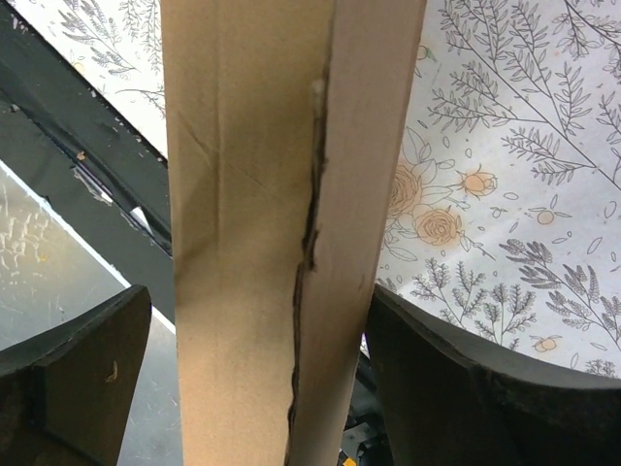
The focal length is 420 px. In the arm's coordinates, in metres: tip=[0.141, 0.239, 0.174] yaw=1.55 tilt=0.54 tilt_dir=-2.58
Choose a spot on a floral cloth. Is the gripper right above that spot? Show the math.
Floral cloth: at (523, 251)
Spot straight below the gripper: (332, 168)
Gap right in the picture: about 0.131 m
Gap up in the picture: about -0.046 m
Picture right, in the arm's axes = (cos(yaw), sin(yaw)) = (cos(1.55), sin(1.55)) = (0.021, 1.000)
Picture up, in the arm's axes = (-sin(yaw), cos(yaw)) = (-1.000, 0.021)
Move = gap right * picture right + gap up * picture up = 0.131 * (0.021, 1.000) + (-0.046) * (-1.000, 0.021) = (0.049, 0.130) m
Target = tip + move = (0.141, 0.239) + (0.049, 0.130) = (0.190, 0.369) m
Length of the move = sqrt(0.049^2 + 0.130^2) = 0.139 m
Lined up (within 0.02 m)? 0.139 >= 0.02, so no
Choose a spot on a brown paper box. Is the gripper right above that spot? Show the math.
Brown paper box: at (282, 152)
Spot straight below the gripper: (332, 168)
Gap right in the picture: about 0.017 m (measured in the arm's xy plane; from this camera angle, the point appears left of the landing spot)
Gap up in the picture: about 0.056 m
Picture right, in the arm's axes = (cos(yaw), sin(yaw)) = (cos(1.55), sin(1.55)) = (0.021, 1.000)
Picture up, in the arm's axes = (-sin(yaw), cos(yaw)) = (-1.000, 0.021)
Move = gap right * picture right + gap up * picture up = 0.017 * (0.021, 1.000) + 0.056 * (-1.000, 0.021) = (-0.056, 0.018) m
Target = tip + move = (0.141, 0.239) + (-0.056, 0.018) = (0.085, 0.257) m
Length of the move = sqrt((-0.056)^2 + 0.018^2) = 0.059 m
Lined up (within 0.02 m)? 0.059 >= 0.02, so no
